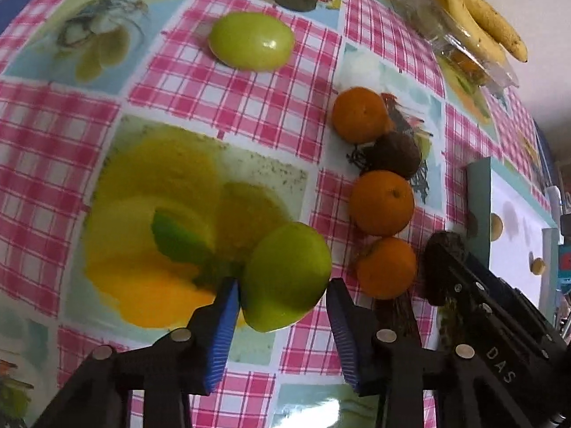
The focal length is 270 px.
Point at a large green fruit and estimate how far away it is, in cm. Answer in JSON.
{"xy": [288, 269], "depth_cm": 10.6}
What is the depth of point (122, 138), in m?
0.123
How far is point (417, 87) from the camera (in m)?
0.206
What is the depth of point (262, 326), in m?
0.112
